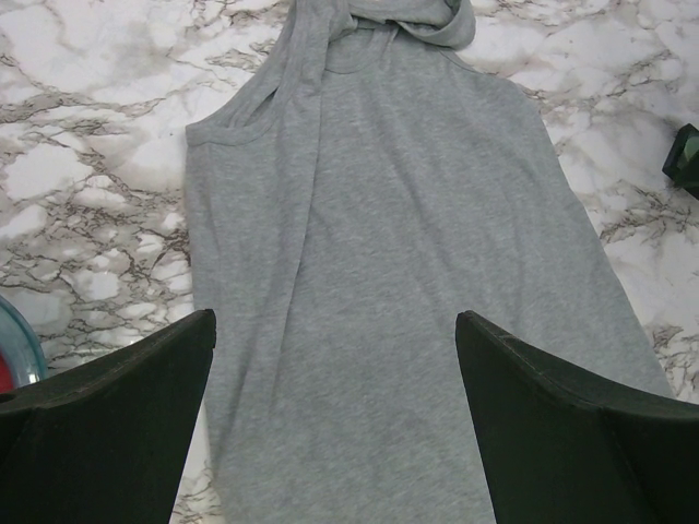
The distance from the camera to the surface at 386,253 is 370 millimetres.
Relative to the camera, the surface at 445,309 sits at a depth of 370 millimetres.
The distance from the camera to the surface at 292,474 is 317 millimetres.
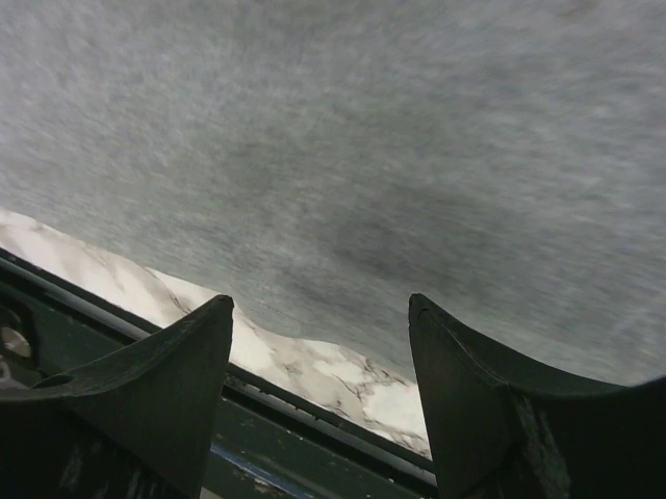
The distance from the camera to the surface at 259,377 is 243 millimetres.
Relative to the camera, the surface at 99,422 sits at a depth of 65 millimetres.
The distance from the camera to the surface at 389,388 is 206 millimetres.
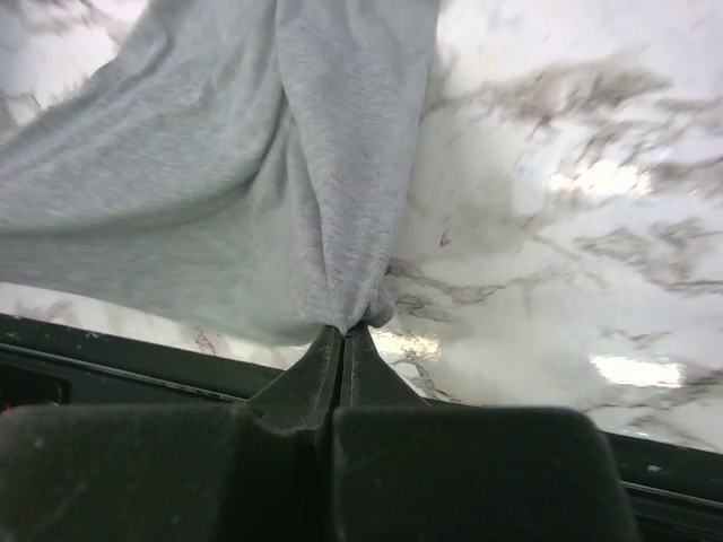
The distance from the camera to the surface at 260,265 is 326 millimetres.
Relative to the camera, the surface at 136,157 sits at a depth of 333 millimetres.
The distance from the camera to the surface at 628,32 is 253 millimetres.
